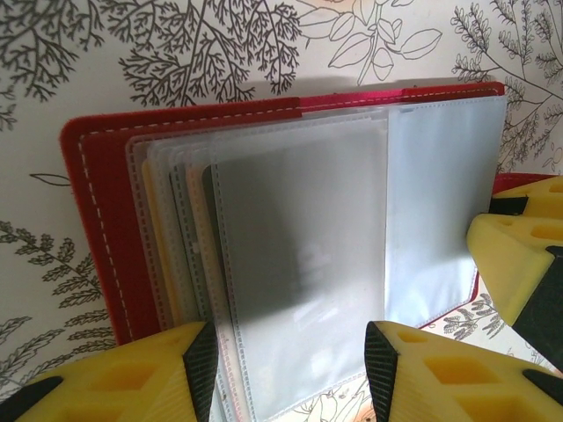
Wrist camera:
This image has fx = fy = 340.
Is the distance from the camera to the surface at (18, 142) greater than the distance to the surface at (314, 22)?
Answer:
No
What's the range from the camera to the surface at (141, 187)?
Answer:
7.8 centimeters
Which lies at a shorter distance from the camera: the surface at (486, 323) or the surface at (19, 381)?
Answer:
The surface at (19, 381)
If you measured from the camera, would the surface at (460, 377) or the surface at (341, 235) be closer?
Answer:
The surface at (460, 377)
